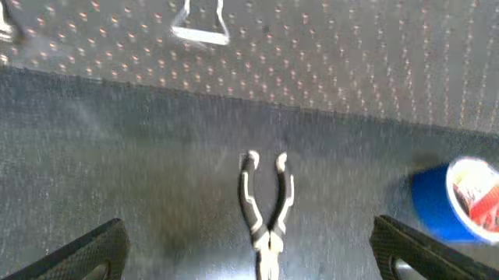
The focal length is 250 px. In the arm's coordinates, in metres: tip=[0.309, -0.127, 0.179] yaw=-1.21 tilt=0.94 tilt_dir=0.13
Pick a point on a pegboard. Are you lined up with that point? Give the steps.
Pegboard: pixel (380, 58)
Going straight down, the gripper lands at: (203, 246)
Gap right in the picture ≈ 0.157 m
Gap up in the picture ≈ 0.187 m
Picture right, in the arm's axes = (cos(yaw), sin(yaw)) = (cos(-1.21), sin(-1.21)) = (0.353, -0.936)
Picture up, in the arm's axes = (-sin(yaw), cos(yaw)) = (0.936, 0.353)
Move = gap right × picture right + gap up × picture up = 0.157 × (0.353, -0.936) + 0.187 × (0.936, 0.353) = (0.230, -0.081) m
New position = tip + move = (0.309, -0.127) + (0.230, -0.081) = (0.539, -0.208) m
Distance to move = √(0.230² + (-0.081)²) = 0.244 m
Lined up (within 0.02 m)? 0.244 ≥ 0.02, so no
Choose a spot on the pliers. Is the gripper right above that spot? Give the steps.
Pliers: pixel (267, 239)
Going straight down, the gripper lands at: (203, 246)
Gap right in the picture ≈ 0.064 m
Gap up in the picture ≈ 0.009 m
Picture right, in the arm's axes = (cos(yaw), sin(yaw)) = (cos(-1.21), sin(-1.21)) = (0.353, -0.936)
Picture up, in the arm's axes = (-sin(yaw), cos(yaw)) = (0.936, 0.353)
Move = gap right × picture right + gap up × picture up = 0.064 × (0.353, -0.936) + 0.009 × (0.936, 0.353) = (0.031, -0.057) m
New position = tip + move = (0.309, -0.127) + (0.031, -0.057) = (0.340, -0.184) m
Distance to move = √(0.031² + (-0.057)²) = 0.065 m
Lined up (within 0.02 m)? 0.065 ≥ 0.02, so no
